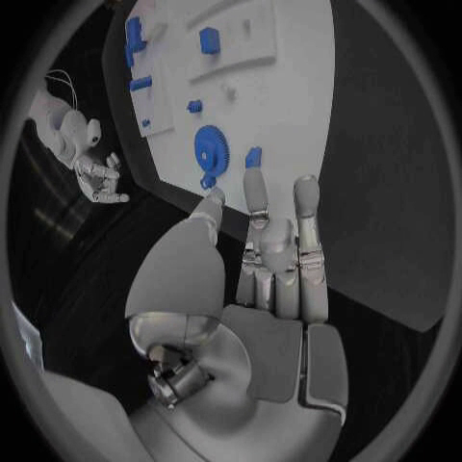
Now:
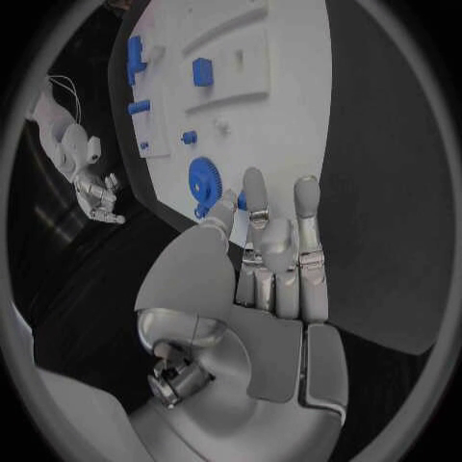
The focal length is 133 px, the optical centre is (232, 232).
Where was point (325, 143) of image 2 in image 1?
[332, 106]
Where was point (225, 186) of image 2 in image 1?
[233, 152]
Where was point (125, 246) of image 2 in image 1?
[128, 233]
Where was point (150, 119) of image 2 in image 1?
[152, 95]
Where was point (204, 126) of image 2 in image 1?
[211, 94]
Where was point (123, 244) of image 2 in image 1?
[126, 231]
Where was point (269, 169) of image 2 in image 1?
[278, 132]
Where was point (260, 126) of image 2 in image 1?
[268, 90]
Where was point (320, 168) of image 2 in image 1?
[327, 130]
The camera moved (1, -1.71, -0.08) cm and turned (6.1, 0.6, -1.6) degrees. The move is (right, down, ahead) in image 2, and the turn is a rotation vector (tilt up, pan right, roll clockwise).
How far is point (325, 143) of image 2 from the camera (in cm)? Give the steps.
Match in image 1: (332, 106)
Lens distortion: too large to triangulate
Depth by eye: about 8.6 cm
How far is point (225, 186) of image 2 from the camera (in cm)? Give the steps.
Match in image 1: (233, 152)
Lens distortion: too large to triangulate
Depth by eye: about 17.2 cm
